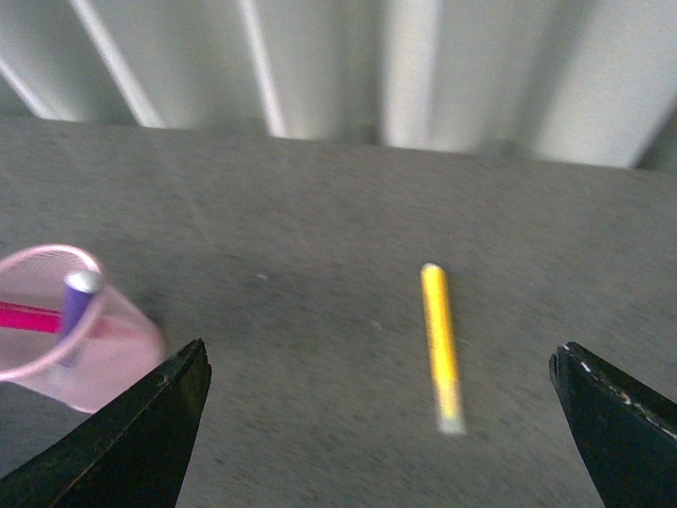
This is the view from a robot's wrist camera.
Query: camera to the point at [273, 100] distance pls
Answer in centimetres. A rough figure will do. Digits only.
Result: 44
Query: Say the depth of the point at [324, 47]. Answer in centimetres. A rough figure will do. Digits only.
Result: 40
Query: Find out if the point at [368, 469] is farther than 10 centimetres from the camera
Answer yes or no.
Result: Yes
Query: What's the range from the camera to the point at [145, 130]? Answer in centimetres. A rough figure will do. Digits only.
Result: 52
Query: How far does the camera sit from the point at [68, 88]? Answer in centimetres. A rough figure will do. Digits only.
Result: 49
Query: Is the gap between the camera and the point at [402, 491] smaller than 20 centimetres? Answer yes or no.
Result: No
